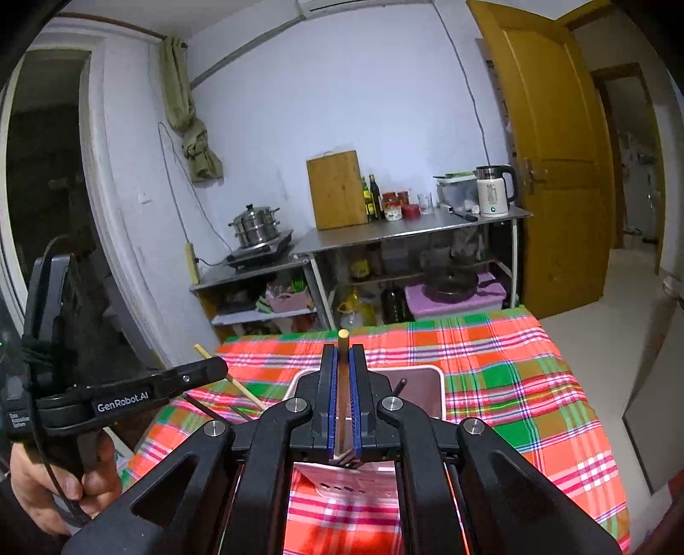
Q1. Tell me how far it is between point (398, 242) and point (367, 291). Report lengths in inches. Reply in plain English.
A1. The straight-line distance between point (398, 242) and point (367, 291) is 14.5 in.

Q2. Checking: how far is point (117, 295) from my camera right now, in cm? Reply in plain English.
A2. From the viewpoint of this photo, point (117, 295) is 139.8 cm away.

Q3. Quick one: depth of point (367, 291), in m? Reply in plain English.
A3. Point (367, 291) sits 1.655 m from the camera.

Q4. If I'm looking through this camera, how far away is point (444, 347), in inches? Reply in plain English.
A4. The estimated depth of point (444, 347) from the camera is 17.7 in.

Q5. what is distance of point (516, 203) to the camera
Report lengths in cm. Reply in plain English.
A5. Seen from the camera, point (516, 203) lies at a depth of 111.7 cm.

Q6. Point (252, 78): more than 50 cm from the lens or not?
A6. Yes

